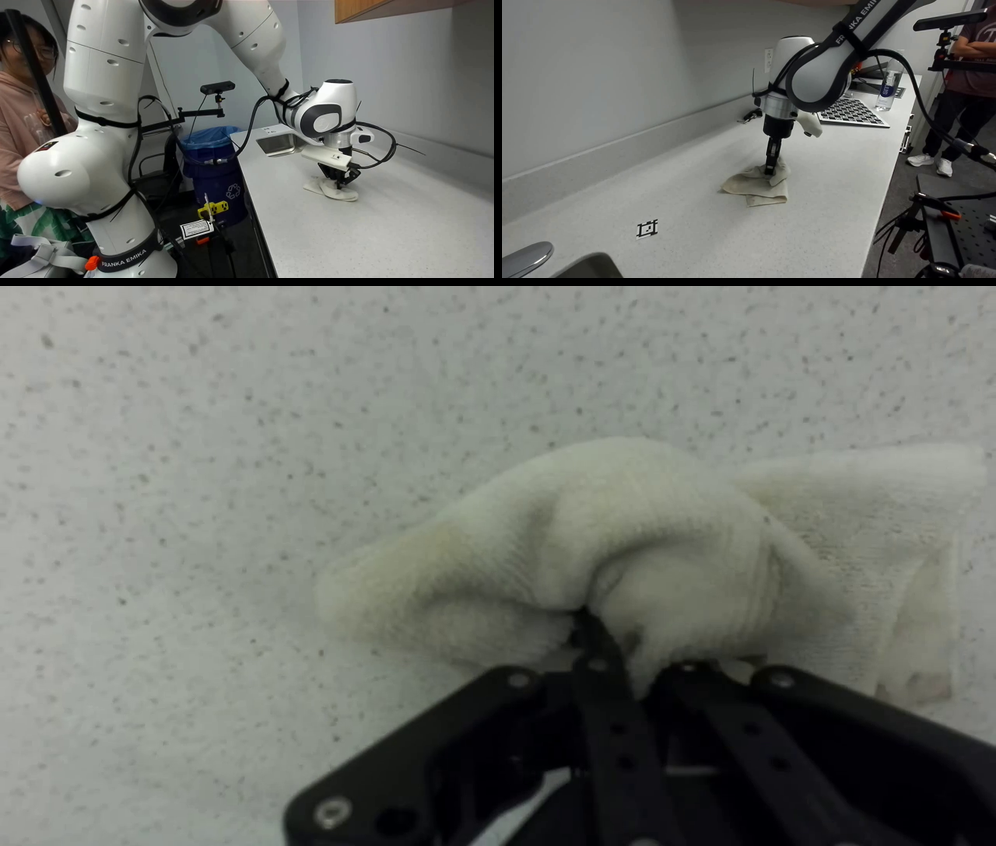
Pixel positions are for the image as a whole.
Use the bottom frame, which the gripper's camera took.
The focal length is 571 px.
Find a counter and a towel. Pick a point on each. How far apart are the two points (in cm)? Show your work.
Counter: pixel (195, 481), depth: about 14.9 cm
Towel: pixel (624, 511), depth: about 13.6 cm
Difference in the image plane: about 10.9 cm
Depth difference = 14.9 - 13.6 = 1.3 cm
Distance = sqrt(difference in the image plane^2 + depth difference^2) = sqrt(10.9^2 + 1.3^2) = 11.0 cm
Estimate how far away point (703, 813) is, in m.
0.087
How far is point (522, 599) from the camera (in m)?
0.151
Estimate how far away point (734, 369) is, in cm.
14.7
